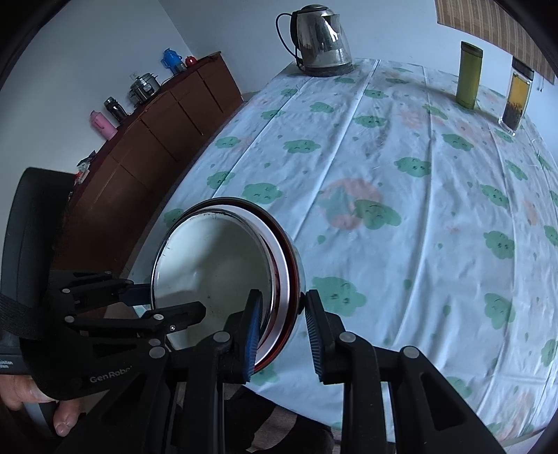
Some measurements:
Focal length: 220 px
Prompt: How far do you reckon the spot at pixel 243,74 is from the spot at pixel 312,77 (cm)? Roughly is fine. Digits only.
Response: 203

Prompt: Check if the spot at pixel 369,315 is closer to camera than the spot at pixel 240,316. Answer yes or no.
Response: no

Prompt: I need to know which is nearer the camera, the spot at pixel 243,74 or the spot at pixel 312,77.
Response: spot at pixel 312,77

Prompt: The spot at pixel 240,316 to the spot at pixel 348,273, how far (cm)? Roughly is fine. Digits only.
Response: 18

